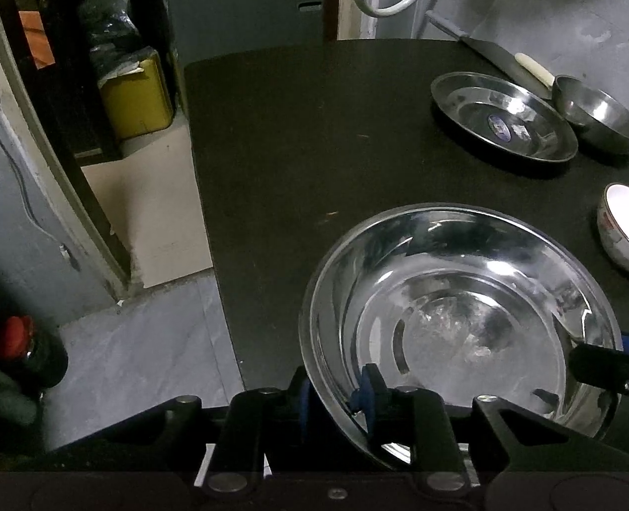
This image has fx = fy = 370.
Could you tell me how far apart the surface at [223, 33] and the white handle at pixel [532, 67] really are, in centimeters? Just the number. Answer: 86.7
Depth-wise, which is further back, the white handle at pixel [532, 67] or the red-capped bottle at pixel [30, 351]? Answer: red-capped bottle
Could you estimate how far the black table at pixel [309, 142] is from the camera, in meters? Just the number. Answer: 0.313
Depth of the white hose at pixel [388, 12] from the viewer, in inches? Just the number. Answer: 22.8
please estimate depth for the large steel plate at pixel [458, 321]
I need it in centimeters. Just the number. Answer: 20.2
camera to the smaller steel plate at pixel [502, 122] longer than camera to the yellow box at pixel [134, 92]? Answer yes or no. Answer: No
